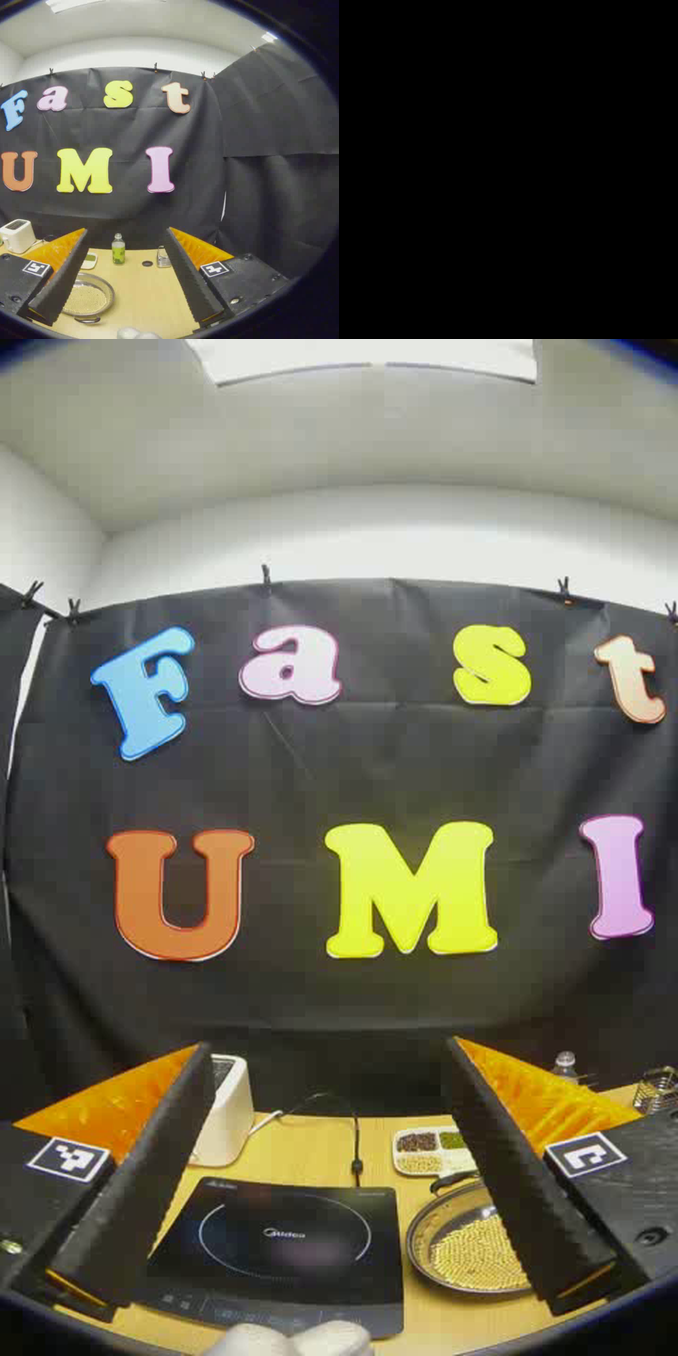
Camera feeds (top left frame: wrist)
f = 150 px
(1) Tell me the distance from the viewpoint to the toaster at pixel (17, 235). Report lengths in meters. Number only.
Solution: 0.378
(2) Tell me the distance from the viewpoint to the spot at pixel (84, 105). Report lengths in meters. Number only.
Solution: 0.777
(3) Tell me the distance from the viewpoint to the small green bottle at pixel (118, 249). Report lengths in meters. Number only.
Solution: 0.542
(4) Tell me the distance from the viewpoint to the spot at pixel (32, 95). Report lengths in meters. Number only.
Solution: 0.621
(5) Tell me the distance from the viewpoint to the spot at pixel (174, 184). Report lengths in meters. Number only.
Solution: 0.911
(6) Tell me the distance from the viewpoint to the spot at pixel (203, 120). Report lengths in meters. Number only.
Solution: 0.957
